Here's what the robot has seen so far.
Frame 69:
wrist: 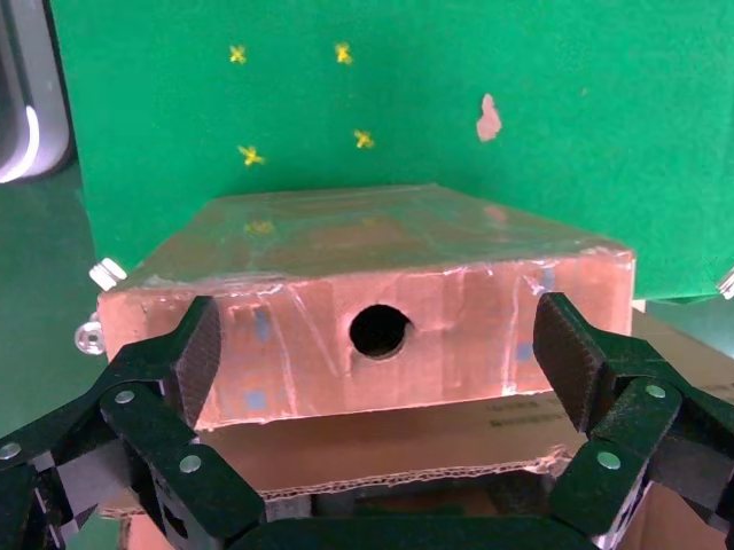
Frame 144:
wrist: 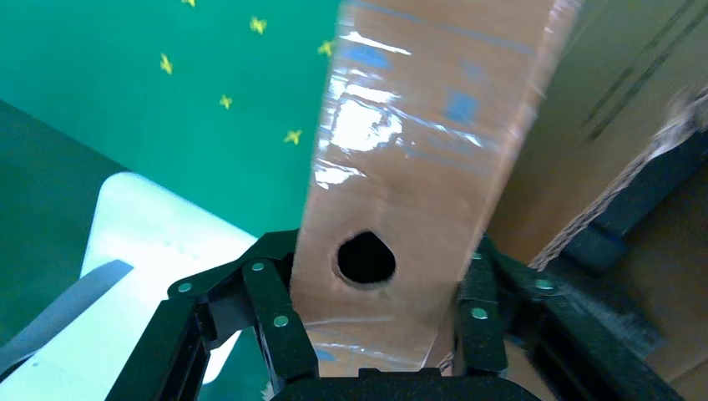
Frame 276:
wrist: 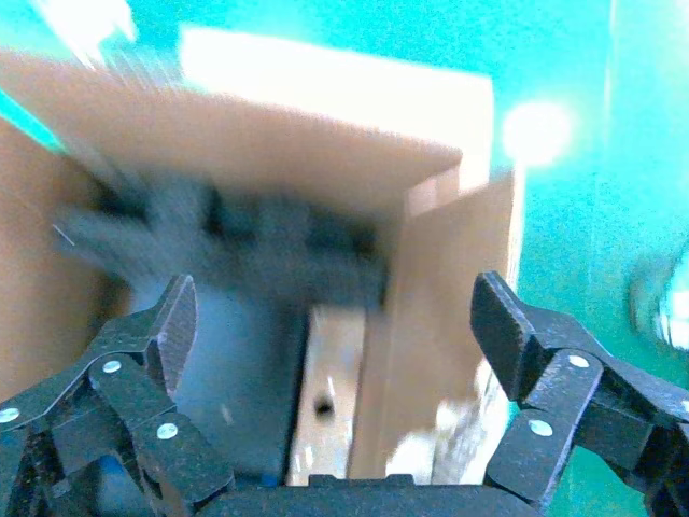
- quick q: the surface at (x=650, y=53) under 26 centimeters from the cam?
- No.
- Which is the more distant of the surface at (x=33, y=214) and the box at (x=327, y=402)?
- In this photo, of the surface at (x=33, y=214) and the box at (x=327, y=402), the more distant one is the box at (x=327, y=402).
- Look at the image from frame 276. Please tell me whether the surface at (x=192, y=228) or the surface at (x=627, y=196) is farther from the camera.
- Comparing how far the surface at (x=192, y=228) and the surface at (x=627, y=196) are from the camera, the farther is the surface at (x=627, y=196).
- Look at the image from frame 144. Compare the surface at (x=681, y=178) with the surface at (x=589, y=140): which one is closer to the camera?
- Between the surface at (x=681, y=178) and the surface at (x=589, y=140), the lens is nearest to the surface at (x=589, y=140).
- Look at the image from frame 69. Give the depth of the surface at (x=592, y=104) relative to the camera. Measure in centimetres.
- Along the camera's viewing axis, the surface at (x=592, y=104) is 38.9 centimeters out.
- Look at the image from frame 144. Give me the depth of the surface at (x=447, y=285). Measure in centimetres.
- The estimated depth of the surface at (x=447, y=285) from the camera is 10.9 centimeters.
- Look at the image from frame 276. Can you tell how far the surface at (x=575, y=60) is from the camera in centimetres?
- Measured from the camera, the surface at (x=575, y=60) is 44.1 centimeters away.
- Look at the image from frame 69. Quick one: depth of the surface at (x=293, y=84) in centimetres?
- In camera coordinates, the surface at (x=293, y=84) has a depth of 37.0 centimeters.
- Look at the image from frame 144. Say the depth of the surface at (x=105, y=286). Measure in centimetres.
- The range from the camera to the surface at (x=105, y=286) is 41.3 centimeters.
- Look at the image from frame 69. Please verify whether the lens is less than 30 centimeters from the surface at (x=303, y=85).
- No.
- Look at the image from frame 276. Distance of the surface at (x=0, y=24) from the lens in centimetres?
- The range from the camera to the surface at (x=0, y=24) is 35.3 centimeters.
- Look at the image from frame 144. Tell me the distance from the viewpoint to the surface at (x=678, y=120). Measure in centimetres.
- The camera is separated from the surface at (x=678, y=120) by 12.4 centimeters.
